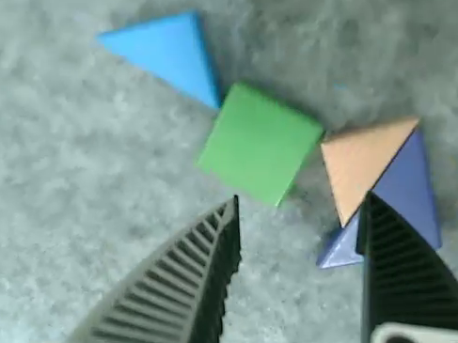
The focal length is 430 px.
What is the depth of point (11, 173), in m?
0.163
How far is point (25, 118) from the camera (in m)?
0.156
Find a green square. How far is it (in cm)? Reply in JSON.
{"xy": [259, 143], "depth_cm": 14.7}
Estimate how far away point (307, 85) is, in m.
0.144
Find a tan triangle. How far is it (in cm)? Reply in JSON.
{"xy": [365, 162], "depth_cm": 14.6}
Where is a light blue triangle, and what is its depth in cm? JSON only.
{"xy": [167, 48], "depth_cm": 13.7}
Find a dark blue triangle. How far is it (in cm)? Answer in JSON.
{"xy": [409, 197], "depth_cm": 15.0}
